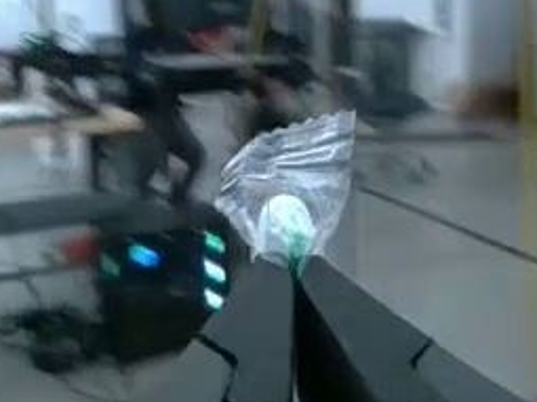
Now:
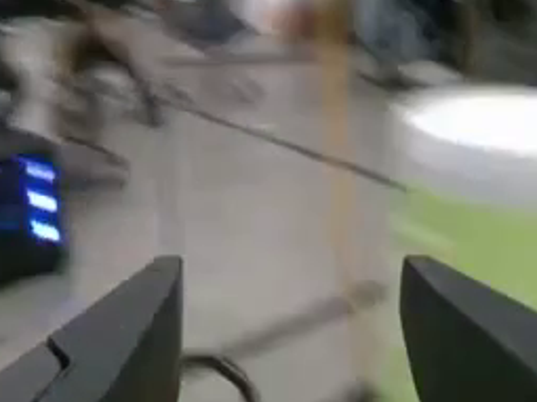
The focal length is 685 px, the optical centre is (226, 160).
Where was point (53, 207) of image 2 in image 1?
[223, 279]
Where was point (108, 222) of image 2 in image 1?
hidden
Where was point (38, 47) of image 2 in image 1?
[220, 120]
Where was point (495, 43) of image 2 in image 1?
out of view
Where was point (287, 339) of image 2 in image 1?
out of view
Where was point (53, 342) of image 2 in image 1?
on the gripper
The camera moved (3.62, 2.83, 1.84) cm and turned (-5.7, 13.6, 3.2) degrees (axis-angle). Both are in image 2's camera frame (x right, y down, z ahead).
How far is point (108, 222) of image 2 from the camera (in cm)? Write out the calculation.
Same point in image 1: hidden, so can't triangulate
Depth by eye: about 288.6 cm
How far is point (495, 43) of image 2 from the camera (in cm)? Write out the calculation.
Same point in image 1: out of view, so can't triangulate
Depth by eye: about 471.0 cm
